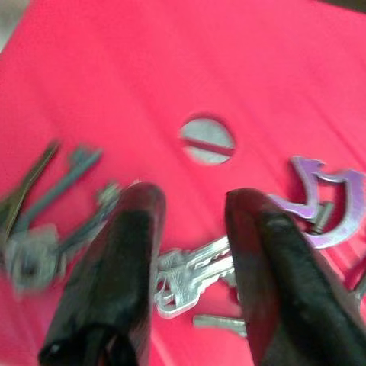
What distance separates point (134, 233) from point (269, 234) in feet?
0.10

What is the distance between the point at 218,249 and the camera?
0.486 feet

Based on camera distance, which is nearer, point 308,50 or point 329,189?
point 329,189

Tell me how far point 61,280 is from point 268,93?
15.4cm

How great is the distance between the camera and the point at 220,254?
0.489 ft

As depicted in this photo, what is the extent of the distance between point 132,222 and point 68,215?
0.286ft

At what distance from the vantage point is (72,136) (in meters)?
0.16

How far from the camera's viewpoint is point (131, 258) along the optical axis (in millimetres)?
62

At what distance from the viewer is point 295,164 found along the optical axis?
169mm

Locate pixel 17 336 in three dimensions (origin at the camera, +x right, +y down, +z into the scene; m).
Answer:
(-0.072, 0.066, 0.129)

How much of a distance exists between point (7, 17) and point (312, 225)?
8.54 inches

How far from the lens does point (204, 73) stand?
185mm

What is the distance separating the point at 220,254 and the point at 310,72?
0.13 m

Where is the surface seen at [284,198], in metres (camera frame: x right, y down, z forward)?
(0.053, 0.009, 0.162)

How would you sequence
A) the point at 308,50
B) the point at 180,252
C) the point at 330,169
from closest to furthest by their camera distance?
1. the point at 180,252
2. the point at 330,169
3. the point at 308,50

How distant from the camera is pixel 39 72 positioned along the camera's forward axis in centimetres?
17.1

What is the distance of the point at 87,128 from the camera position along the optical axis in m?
0.16

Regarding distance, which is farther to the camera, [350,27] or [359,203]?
[350,27]

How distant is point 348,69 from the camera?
199 mm

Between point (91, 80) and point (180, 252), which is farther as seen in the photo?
point (91, 80)

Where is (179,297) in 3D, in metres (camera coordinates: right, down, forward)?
(-0.002, 0.052, 0.139)

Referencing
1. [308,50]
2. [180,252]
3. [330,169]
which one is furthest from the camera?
[308,50]

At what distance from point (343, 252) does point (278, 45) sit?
13.3 cm
